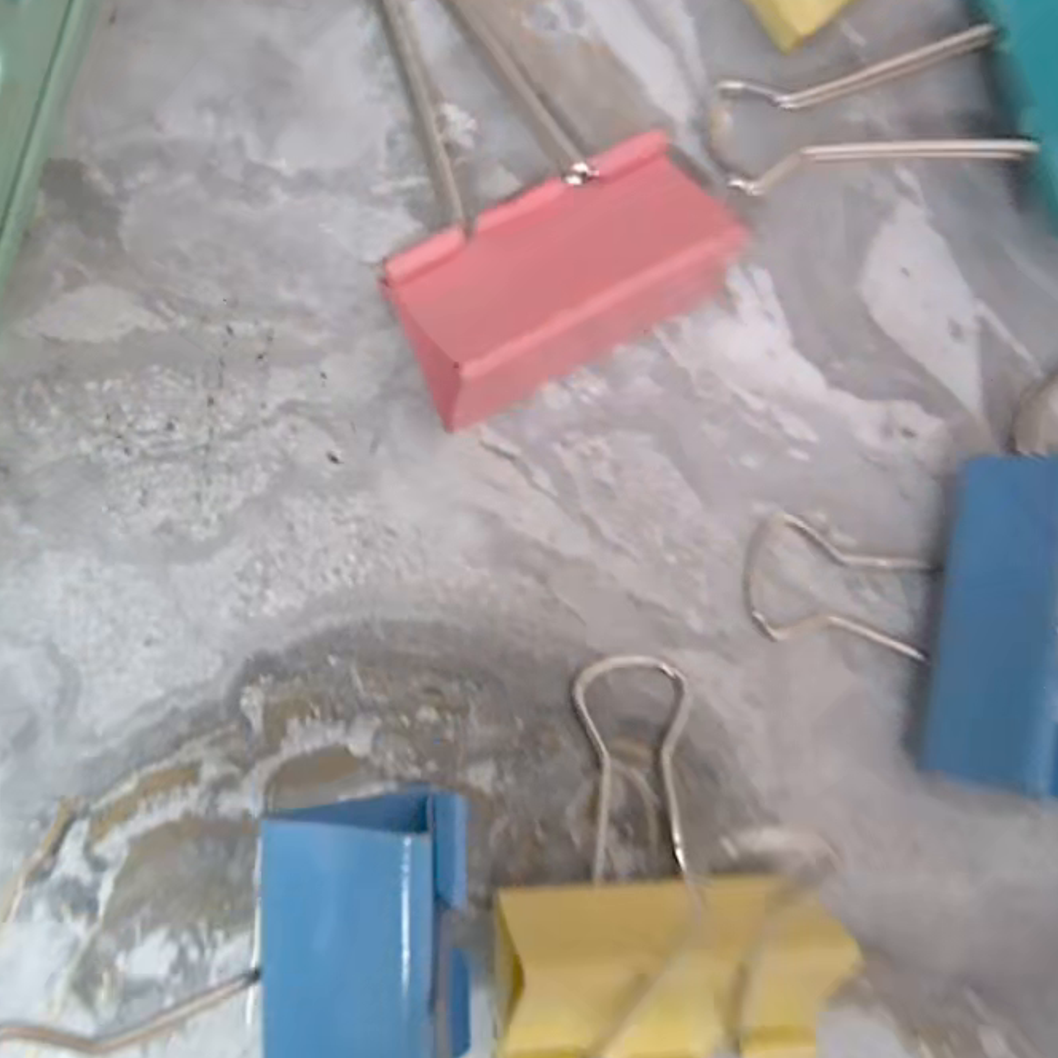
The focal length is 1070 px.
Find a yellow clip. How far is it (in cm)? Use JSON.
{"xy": [588, 939], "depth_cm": 15.7}
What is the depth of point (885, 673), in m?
0.18
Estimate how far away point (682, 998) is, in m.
0.16
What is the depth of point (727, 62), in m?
0.18
